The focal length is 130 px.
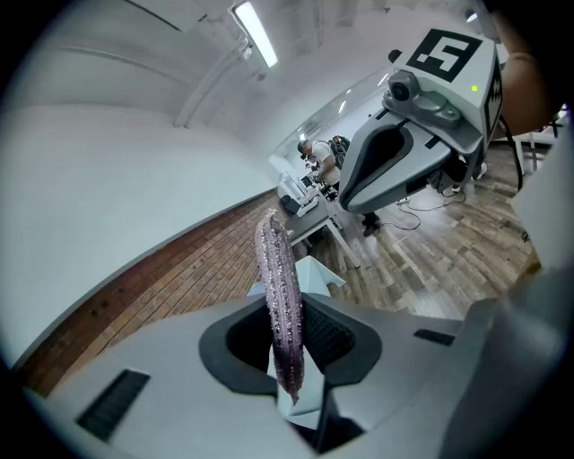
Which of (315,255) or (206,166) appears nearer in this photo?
(206,166)

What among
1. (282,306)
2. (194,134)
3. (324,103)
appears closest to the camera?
(282,306)

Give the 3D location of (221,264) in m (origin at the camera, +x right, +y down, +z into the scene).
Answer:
(-0.525, 0.299, 1.012)

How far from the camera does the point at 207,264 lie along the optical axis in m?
0.91

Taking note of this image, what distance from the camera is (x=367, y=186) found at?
11.1 centimetres

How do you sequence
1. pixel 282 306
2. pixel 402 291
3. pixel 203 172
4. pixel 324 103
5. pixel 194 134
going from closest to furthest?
pixel 282 306
pixel 402 291
pixel 203 172
pixel 194 134
pixel 324 103

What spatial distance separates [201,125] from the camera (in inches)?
68.91

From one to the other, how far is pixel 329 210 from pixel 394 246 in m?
0.88

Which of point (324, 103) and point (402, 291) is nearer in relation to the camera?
point (402, 291)

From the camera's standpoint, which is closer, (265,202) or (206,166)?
(206,166)

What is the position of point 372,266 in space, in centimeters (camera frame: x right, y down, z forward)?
(96.7, 44.5, 133.8)

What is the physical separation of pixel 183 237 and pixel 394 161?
3.794 feet

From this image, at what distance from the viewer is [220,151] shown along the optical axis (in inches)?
70.49

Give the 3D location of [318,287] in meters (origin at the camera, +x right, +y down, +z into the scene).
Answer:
(0.193, 0.359, 0.754)

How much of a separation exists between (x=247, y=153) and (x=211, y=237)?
2503mm

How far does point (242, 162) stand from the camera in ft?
7.32

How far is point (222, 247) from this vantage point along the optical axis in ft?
3.67

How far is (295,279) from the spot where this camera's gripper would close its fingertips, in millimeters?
33

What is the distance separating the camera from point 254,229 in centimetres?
165.3

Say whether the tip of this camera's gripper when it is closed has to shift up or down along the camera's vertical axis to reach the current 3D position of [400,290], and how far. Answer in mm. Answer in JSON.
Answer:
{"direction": "down", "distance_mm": 492}

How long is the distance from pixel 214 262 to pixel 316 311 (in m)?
1.09

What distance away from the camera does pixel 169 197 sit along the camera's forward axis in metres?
0.78

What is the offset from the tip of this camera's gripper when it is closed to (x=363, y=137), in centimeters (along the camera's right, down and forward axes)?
(7.6, -15.0, 0.9)

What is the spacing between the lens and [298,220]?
192.8 centimetres

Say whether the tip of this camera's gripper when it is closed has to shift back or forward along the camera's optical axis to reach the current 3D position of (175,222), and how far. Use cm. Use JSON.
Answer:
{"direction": "forward", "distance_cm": 62.6}

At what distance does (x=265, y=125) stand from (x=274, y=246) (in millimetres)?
3422

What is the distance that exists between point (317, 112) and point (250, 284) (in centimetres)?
345.1
